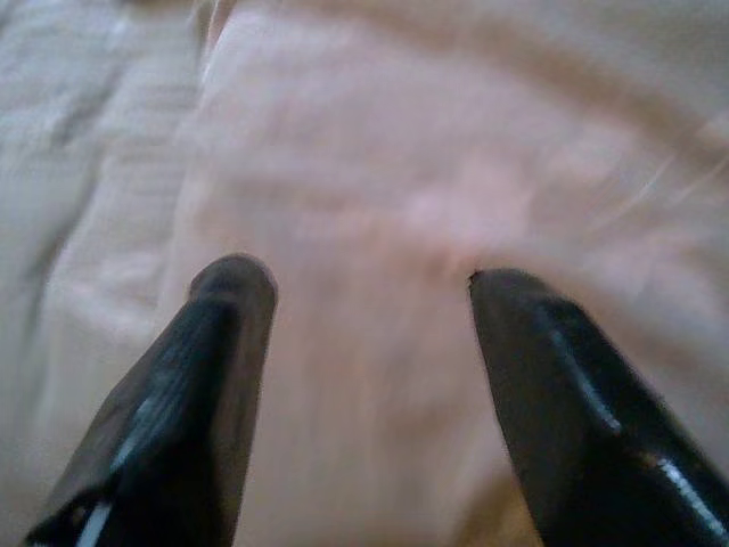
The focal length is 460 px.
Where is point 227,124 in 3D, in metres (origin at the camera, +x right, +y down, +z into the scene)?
(-0.063, -0.067, 0.210)

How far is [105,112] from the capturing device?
239mm

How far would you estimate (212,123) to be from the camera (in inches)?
8.43

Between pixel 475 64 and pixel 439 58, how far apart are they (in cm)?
1.8

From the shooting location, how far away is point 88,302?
0.585ft

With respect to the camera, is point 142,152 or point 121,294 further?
point 142,152

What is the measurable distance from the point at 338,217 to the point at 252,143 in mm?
54

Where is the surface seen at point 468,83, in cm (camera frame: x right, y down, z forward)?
(5.1, -9.0, 22.0)

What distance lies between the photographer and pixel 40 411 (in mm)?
162

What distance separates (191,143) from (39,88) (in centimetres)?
12.2

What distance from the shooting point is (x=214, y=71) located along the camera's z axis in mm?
239

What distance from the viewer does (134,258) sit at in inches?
7.24

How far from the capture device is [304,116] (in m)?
0.199

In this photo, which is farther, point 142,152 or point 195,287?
point 142,152

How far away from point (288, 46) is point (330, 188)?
0.106m

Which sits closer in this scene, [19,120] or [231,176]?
[231,176]

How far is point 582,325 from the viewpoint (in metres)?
0.068

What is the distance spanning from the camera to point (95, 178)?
0.700ft

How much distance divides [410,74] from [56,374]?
0.198 metres

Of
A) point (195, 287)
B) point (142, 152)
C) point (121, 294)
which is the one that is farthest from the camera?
point (142, 152)

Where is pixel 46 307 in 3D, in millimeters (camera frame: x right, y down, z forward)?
(-128, 15, 181)

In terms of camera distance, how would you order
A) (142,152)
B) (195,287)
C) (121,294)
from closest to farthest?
(195,287), (121,294), (142,152)

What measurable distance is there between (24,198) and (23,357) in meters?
0.084
